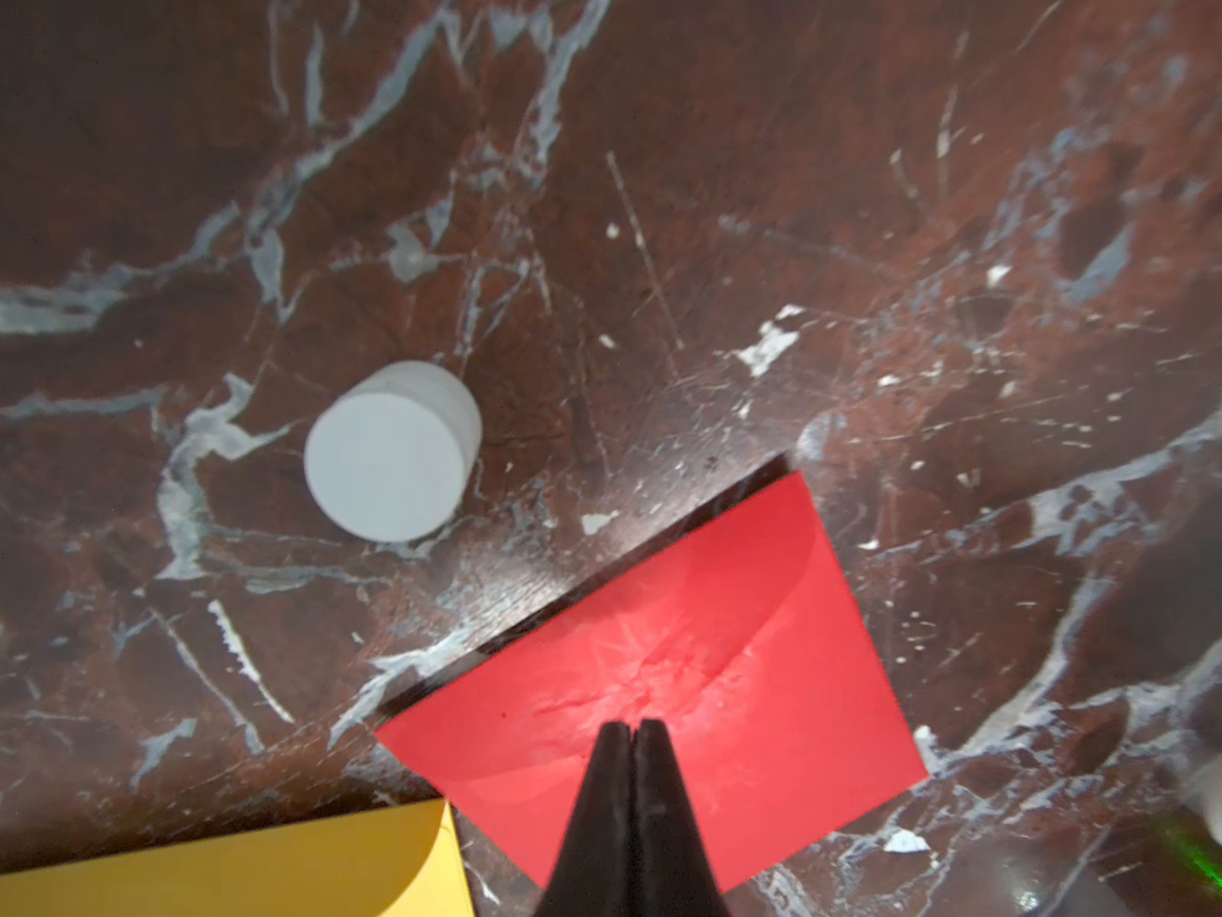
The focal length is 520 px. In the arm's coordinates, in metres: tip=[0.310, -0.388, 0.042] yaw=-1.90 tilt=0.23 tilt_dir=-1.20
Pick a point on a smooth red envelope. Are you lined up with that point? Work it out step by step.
Smooth red envelope: pixel (720, 641)
Where the gripper would land: (613, 651)
Gap right in the image ~ 0.026 m
Gap up in the image ~ 0.001 m
Image right, in the arm's axes = (cos(yaw), sin(yaw)) = (cos(-1.90), sin(-1.90)) = (-0.323, -0.946)
Image up, in the arm's axes = (-sin(yaw), cos(yaw)) = (0.946, -0.323)
Move = gap right * image right + gap up * image up = 0.026 * (-0.323, -0.946) + 0.001 * (0.946, -0.323) = (-0.007, -0.025) m
Target = tip + move = (0.310, -0.388) + (-0.007, -0.025) = (0.303, -0.413) m
Length of the move = sqrt((-0.007)**2 + (-0.025)**2) = 0.026 m
Lined up (within 0.02 m)? 0.026 >= 0.02, so no
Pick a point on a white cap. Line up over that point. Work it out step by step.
White cap: pixel (394, 441)
Where the gripper would land: (613, 651)
Gap right in the image ~ -0.035 m
Gap up in the image ~ 0.056 m
Image right, in the arm's axes = (cos(yaw), sin(yaw)) = (cos(-1.90), sin(-1.90)) = (-0.323, -0.946)
Image up, in the arm's axes = (-sin(yaw), cos(yaw)) = (0.946, -0.323)
Move = gap right * image right + gap up * image up = -0.035 * (-0.323, -0.946) + 0.056 * (0.946, -0.323) = (0.064, 0.015) m
Target = tip + move = (0.310, -0.388) + (0.064, 0.015) = (0.374, -0.373) m
Length of the move = sqrt(0.064**2 + 0.015**2) = 0.066 m
Already lined up (within 0.02 m)? 0.066 >= 0.02, so no
